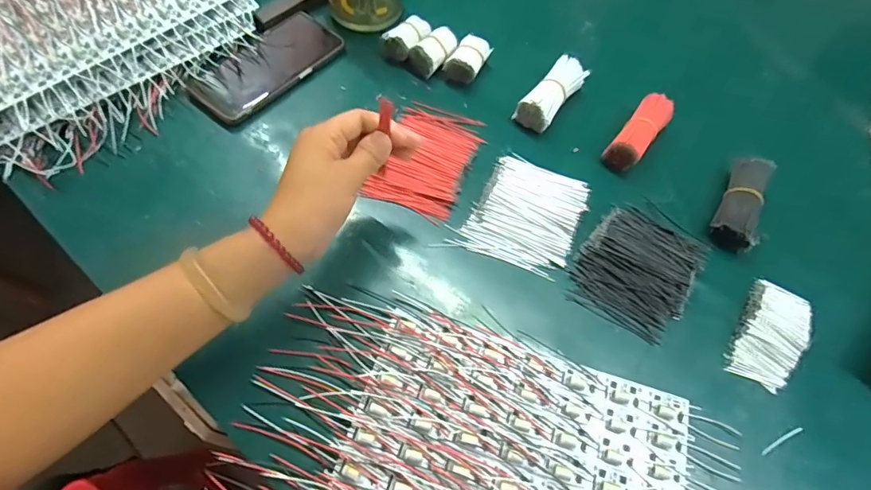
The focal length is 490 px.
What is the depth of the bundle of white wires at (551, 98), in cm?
52.3
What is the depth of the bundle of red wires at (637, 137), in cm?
50.5
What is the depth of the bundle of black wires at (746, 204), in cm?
46.7
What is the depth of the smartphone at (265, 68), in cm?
53.2
